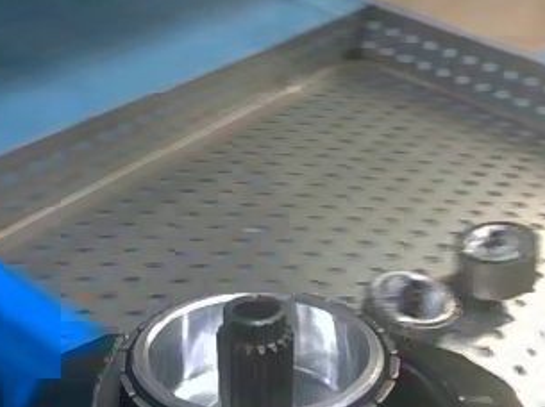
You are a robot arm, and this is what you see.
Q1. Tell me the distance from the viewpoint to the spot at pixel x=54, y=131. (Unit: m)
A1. Roughly 0.322 meters from the viewpoint.

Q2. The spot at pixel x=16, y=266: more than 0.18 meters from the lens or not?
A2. Yes.

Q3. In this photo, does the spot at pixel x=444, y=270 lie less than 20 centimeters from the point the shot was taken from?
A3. No.

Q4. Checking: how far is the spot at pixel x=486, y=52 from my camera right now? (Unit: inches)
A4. About 20.6 inches from the camera.

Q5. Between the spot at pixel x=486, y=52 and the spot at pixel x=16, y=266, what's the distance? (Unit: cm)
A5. approx 37.2 centimeters

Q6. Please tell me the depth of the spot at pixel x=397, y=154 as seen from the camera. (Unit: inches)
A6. 17.5 inches, roughly.

